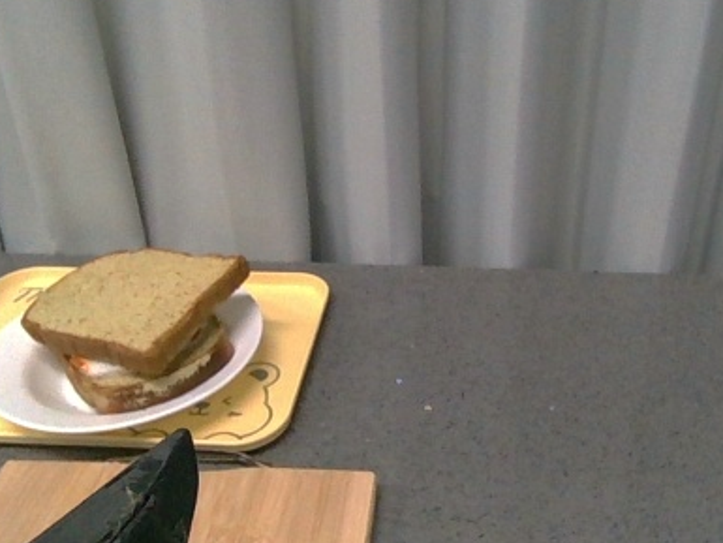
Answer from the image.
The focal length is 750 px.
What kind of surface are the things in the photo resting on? A dark grey speckled tabletop
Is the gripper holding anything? No held object can be seen at the visible dark finger.
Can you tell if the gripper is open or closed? It isn't clear, because only one dark finger-like part can be seen at the bottom edge.
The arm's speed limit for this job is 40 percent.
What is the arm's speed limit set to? 40 percent
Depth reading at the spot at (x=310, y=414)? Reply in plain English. Roughly 541 mm from the viewpoint.
